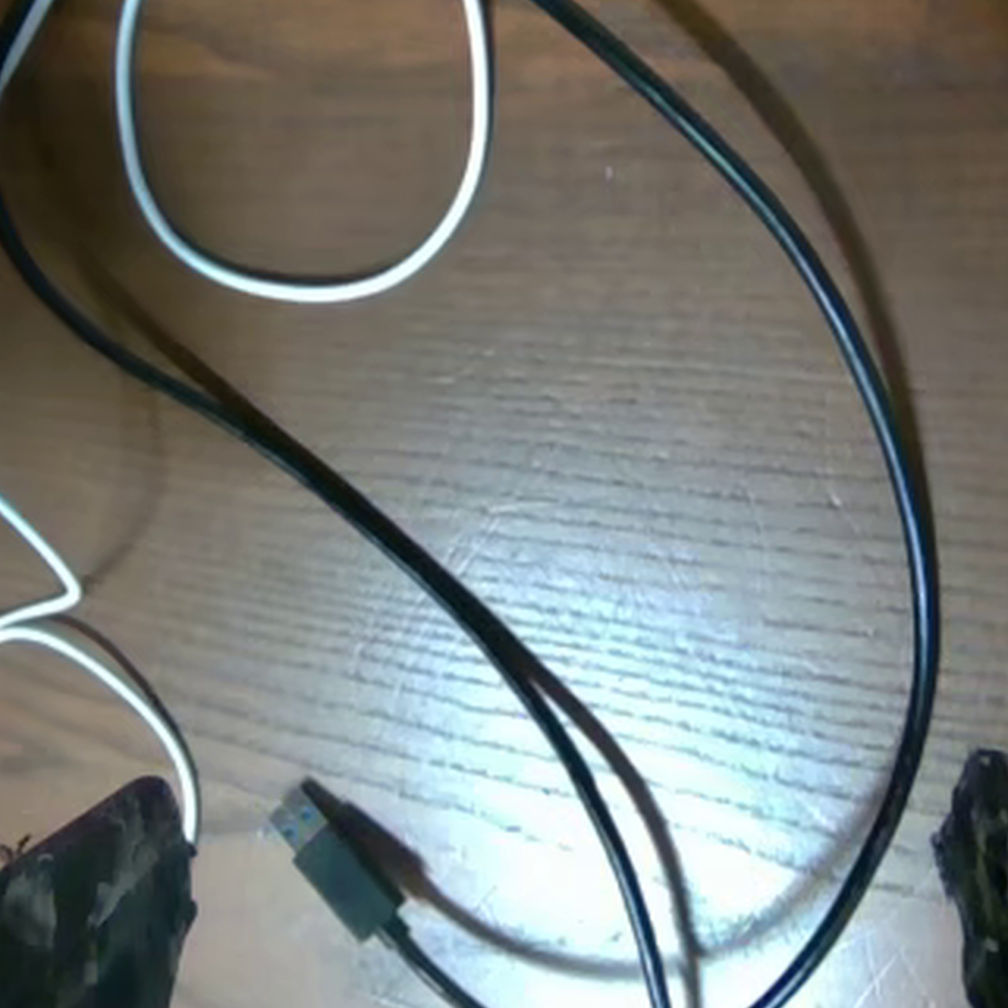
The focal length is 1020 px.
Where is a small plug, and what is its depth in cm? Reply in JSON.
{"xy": [365, 899], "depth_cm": 25.4}
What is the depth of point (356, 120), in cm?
22.3
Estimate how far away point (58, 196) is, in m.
0.25
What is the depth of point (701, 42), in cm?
20.0
